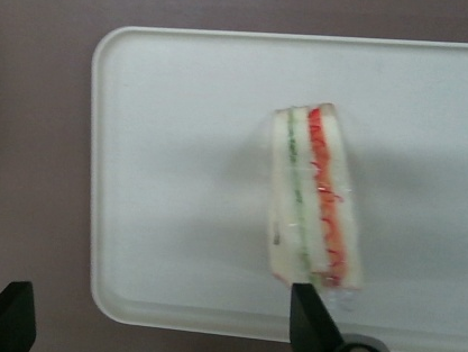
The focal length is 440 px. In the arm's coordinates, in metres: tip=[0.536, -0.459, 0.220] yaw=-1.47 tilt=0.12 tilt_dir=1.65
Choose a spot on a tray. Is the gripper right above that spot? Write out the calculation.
Tray: pixel (174, 210)
Spot straight below the gripper: (212, 168)
Error right in the picture ≈ -0.034 m
Error up in the picture ≈ -0.040 m
Picture right, in the arm's axes = (cos(yaw), sin(yaw)) = (cos(-1.47), sin(-1.47)) = (0.101, -0.995)
Picture up, in the arm's axes = (-sin(yaw), cos(yaw)) = (0.995, 0.101)
Move = error right * picture right + error up * picture up = -0.034 * (0.101, -0.995) + (-0.040) * (0.995, 0.101) = (-0.043, 0.030) m
Target = tip + move = (0.536, -0.459) + (-0.043, 0.030) = (0.493, -0.429) m
Length of the move = sqrt((-0.043)^2 + 0.030^2) = 0.052 m
Lined up (within 0.02 m)? 0.052 >= 0.02, so no
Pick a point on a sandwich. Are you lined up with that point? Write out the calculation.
Sandwich: pixel (318, 199)
Spot straight below the gripper: (212, 168)
Error right in the picture ≈ 0.080 m
Error up in the picture ≈ -0.009 m
Picture right, in the arm's axes = (cos(yaw), sin(yaw)) = (cos(-1.47), sin(-1.47)) = (0.101, -0.995)
Picture up, in the arm's axes = (-sin(yaw), cos(yaw)) = (0.995, 0.101)
Move = error right * picture right + error up * picture up = 0.080 * (0.101, -0.995) + (-0.009) * (0.995, 0.101) = (-0.001, -0.081) m
Target = tip + move = (0.536, -0.459) + (-0.001, -0.081) = (0.535, -0.540) m
Length of the move = sqrt((-0.001)^2 + (-0.081)^2) = 0.081 m
Lined up (within 0.02 m)? 0.081 >= 0.02, so no
